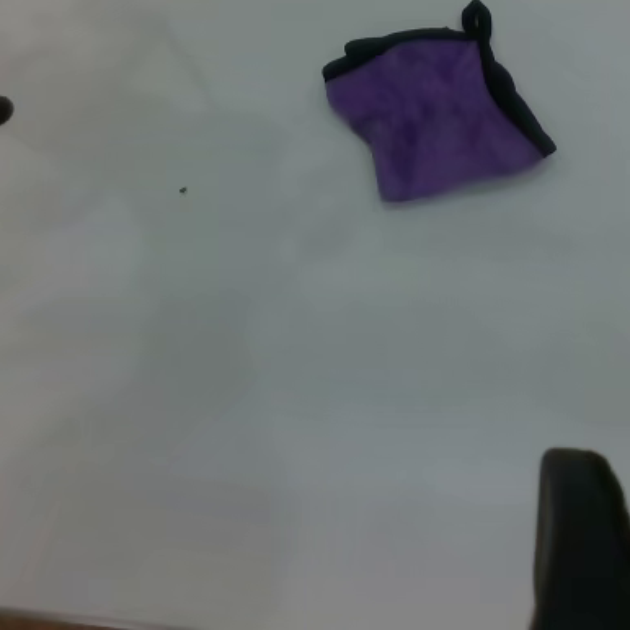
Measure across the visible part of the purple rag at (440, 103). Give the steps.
True size ~ 9.8 cm
Edge pixels: (364, 141), (506, 72)
Size in the image = sqrt((506 - 364)**2 + (141 - 72)**2) = 158 px
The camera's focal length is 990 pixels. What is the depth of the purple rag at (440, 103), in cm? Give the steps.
Depth = focal length * true size / size in the image = 990 * 9.8 / 158 = 61.4 cm
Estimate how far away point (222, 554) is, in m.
0.473
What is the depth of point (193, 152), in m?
0.606
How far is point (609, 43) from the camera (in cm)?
62.6
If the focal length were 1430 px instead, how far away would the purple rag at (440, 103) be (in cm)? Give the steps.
Depth = focal length * true size / size in the image = 1430 * 9.8 / 158 = 88.7 cm
